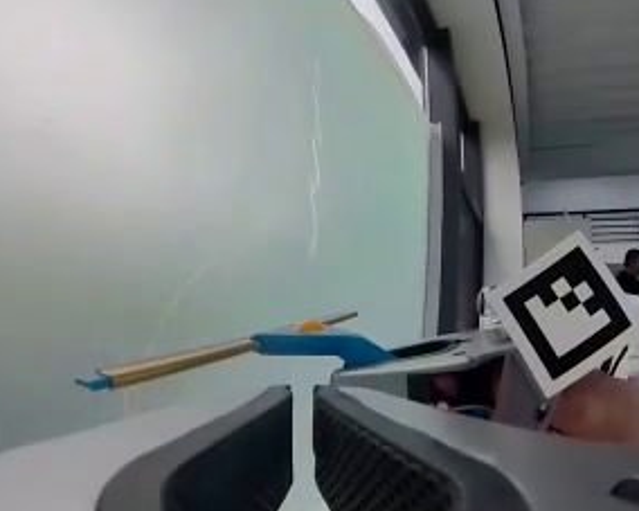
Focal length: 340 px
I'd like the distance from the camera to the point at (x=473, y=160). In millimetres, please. Around 2226 millimetres.
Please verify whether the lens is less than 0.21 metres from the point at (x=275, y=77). No
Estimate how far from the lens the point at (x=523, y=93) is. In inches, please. The depth is 77.5 inches.
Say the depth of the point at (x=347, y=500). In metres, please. The point at (x=347, y=500) sits about 0.092 metres away.
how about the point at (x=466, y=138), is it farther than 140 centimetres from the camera Yes
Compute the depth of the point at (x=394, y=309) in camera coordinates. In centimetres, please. 98.3 centimetres from the camera.
